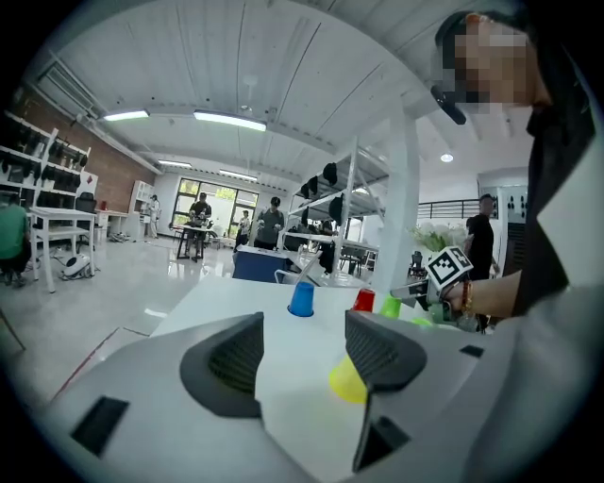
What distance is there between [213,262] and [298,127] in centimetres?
341.2

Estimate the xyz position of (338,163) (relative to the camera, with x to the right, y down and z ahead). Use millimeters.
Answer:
(380, -846, 1374)

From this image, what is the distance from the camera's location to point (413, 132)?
1.093m

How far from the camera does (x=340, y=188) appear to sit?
1980 mm

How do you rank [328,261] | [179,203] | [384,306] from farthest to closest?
[179,203], [328,261], [384,306]

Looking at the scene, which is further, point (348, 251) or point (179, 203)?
point (179, 203)

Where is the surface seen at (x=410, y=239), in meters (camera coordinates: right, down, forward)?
(0.982, -0.035, 1.120)

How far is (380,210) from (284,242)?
2055 millimetres

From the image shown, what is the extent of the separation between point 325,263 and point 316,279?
0.938 ft

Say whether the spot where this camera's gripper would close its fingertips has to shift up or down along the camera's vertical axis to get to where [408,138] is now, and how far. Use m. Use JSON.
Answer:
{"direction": "up", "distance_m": 1.130}

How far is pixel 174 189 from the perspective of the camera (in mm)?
3889

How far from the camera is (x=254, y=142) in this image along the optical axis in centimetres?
278.5

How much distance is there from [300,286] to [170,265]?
309.0cm

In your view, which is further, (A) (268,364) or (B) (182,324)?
(B) (182,324)

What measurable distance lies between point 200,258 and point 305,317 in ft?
12.190

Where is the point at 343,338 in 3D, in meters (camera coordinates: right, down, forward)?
(0.091, 0.210, 0.272)

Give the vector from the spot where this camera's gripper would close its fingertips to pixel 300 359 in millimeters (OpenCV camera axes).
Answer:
(-11, 141, 87)

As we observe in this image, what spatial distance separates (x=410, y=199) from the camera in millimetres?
1087

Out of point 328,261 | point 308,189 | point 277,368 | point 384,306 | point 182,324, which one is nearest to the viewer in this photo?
point 277,368

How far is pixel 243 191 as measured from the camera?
14.657ft

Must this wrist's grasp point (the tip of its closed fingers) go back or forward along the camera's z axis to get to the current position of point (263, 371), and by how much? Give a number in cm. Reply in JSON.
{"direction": "forward", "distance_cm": 5.0}

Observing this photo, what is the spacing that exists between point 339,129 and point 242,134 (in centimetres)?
201.6

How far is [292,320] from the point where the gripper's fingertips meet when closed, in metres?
0.245

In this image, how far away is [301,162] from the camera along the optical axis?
3.433m

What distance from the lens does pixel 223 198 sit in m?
4.307

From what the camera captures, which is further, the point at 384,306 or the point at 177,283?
the point at 177,283

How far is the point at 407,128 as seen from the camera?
1.052m
